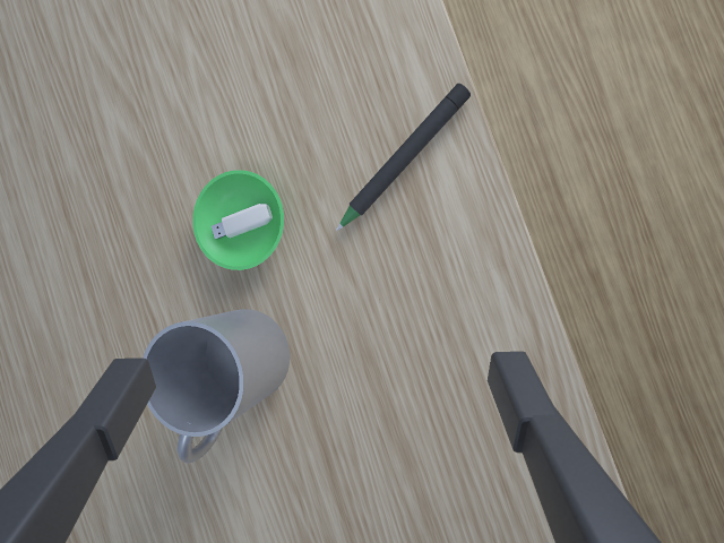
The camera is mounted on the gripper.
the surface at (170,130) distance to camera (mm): 410
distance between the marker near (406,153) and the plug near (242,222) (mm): 146
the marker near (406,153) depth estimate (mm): 350
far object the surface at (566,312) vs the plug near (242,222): surface at (566,312)
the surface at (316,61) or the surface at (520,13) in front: surface at (316,61)
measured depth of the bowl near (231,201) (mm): 394
